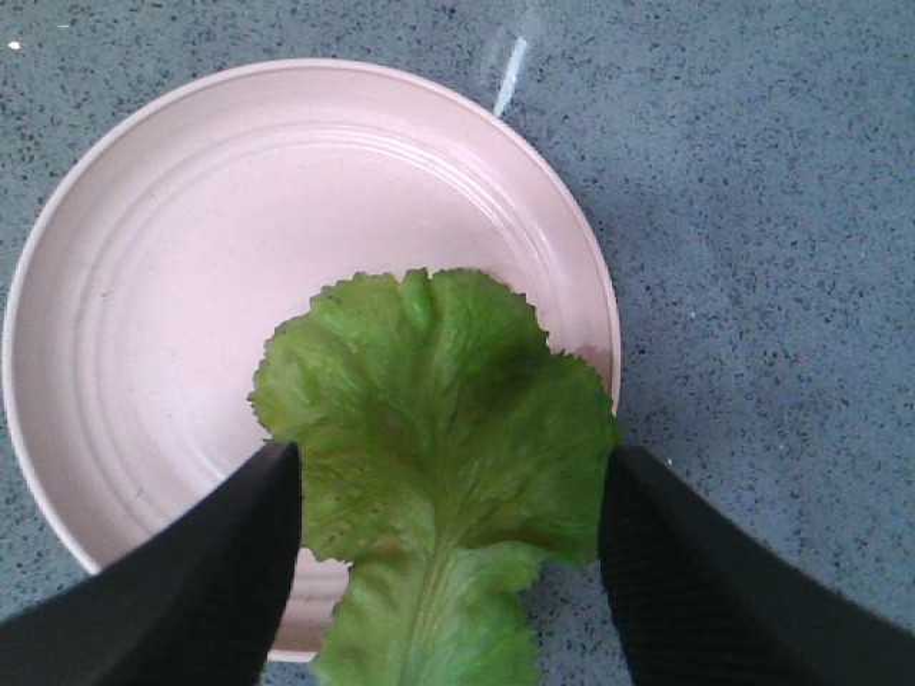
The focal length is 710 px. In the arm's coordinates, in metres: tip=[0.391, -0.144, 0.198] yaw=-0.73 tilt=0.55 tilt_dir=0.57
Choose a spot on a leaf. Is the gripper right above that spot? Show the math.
Leaf: pixel (455, 442)
Going straight down, the gripper lands at: (402, 468)
Offset right in the picture ~ 0.017 m
Offset up in the picture ~ 0.008 m
Picture right, in the arm's axes = (cos(yaw), sin(yaw)) = (cos(-0.73), sin(-0.73)) = (0.745, -0.667)
Picture up, in the arm's axes = (-sin(yaw), cos(yaw)) = (0.667, 0.745)
Move = offset right * picture right + offset up * picture up = 0.017 * (0.745, -0.667) + 0.008 * (0.667, 0.745) = (0.018, -0.005) m
Target = tip + move = (0.391, -0.144) + (0.018, -0.005) = (0.409, -0.149) m
Distance to move = sqrt(0.018**2 + (-0.005)**2) = 0.019 m
Lined up (within 0.02 m)? 0.019 < 0.02, so yes
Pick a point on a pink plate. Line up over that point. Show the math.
Pink plate: pixel (275, 179)
Going straight down, the gripper lands at: (402, 468)
Offset right in the picture ~ -0.043 m
Offset up in the picture ~ 0.101 m
Picture right, in the arm's axes = (cos(yaw), sin(yaw)) = (cos(-0.73), sin(-0.73)) = (0.745, -0.667)
Picture up, in the arm's axes = (-sin(yaw), cos(yaw)) = (0.667, 0.745)
Move = offset right * picture right + offset up * picture up = -0.043 * (0.745, -0.667) + 0.101 * (0.667, 0.745) = (0.035, 0.104) m
Target = tip + move = (0.391, -0.144) + (0.035, 0.104) = (0.426, -0.040) m
Distance to move = sqrt(0.035**2 + 0.104**2) = 0.110 m
Lined up before moving (within 0.02 m)? 0.110 >= 0.02, so no
